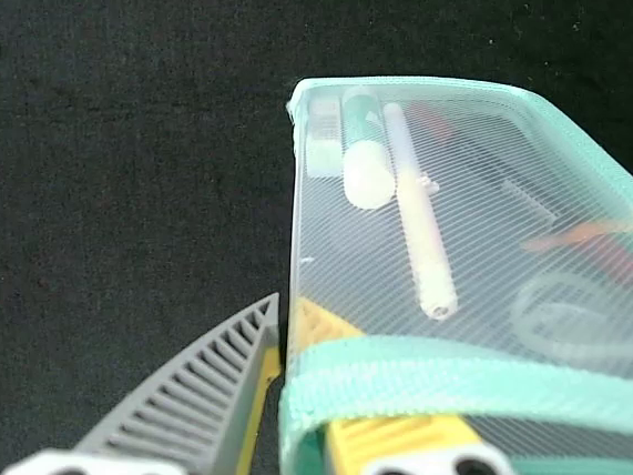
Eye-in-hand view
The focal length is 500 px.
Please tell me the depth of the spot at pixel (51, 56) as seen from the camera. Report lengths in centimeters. 29.6 cm
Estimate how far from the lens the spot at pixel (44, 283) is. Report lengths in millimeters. 297 mm
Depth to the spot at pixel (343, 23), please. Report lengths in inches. 10.8 in
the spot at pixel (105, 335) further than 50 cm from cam Nope
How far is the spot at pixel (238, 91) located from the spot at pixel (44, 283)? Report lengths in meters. 0.160 m
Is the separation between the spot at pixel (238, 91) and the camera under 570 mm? Yep
